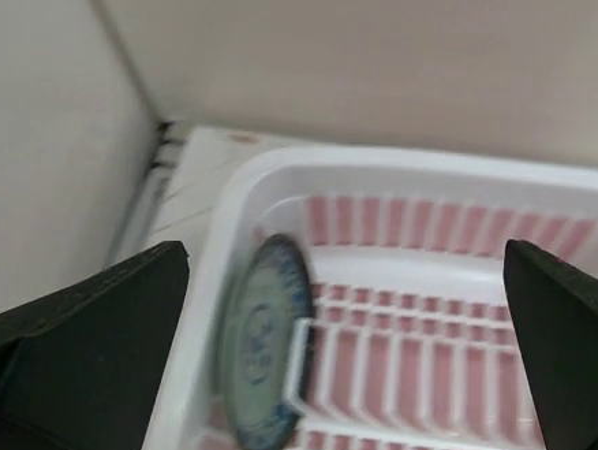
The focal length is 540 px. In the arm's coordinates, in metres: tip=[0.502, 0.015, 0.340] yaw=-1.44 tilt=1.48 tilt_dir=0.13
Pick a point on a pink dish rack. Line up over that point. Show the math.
Pink dish rack: at (419, 421)
Going straight down, the gripper lands at: (337, 437)
Error right in the picture ≈ 0.062 m
Error up in the picture ≈ 0.010 m
Picture right, in the arm's axes = (cos(yaw), sin(yaw)) = (cos(-1.44), sin(-1.44)) = (0.130, -0.991)
Picture up, in the arm's axes = (-sin(yaw), cos(yaw)) = (0.991, 0.130)
Move = error right × picture right + error up × picture up = 0.062 × (0.130, -0.991) + 0.010 × (0.991, 0.130) = (0.018, -0.060) m
Goal = tip + move = (0.502, 0.015) + (0.018, -0.060) = (0.520, -0.045) m
Length of the move = √(0.018² + (-0.060)²) = 0.063 m
Lined up before moving (within 0.02 m)? 0.063 ≥ 0.02, so no
